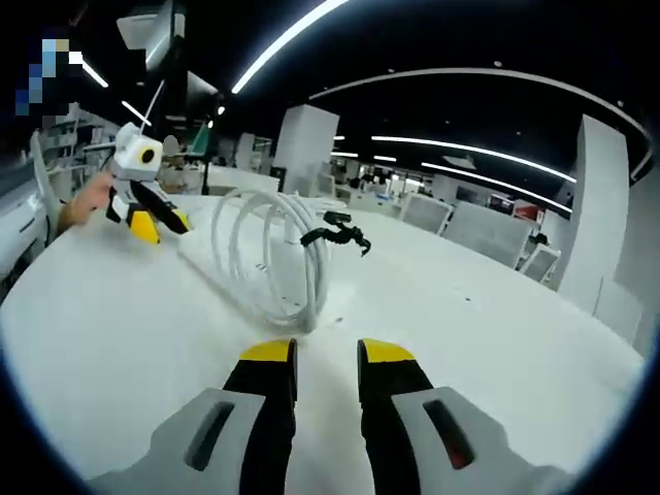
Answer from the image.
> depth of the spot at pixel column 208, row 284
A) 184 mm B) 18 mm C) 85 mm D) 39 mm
A)
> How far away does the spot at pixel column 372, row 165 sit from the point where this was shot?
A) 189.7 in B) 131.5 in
A)
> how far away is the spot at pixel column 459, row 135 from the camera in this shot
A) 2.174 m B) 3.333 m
B)
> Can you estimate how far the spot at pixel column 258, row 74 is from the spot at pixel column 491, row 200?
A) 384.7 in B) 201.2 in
B)
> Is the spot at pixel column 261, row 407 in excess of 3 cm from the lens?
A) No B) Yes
B)
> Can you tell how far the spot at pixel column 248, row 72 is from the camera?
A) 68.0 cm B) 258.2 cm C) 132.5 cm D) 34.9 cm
B)
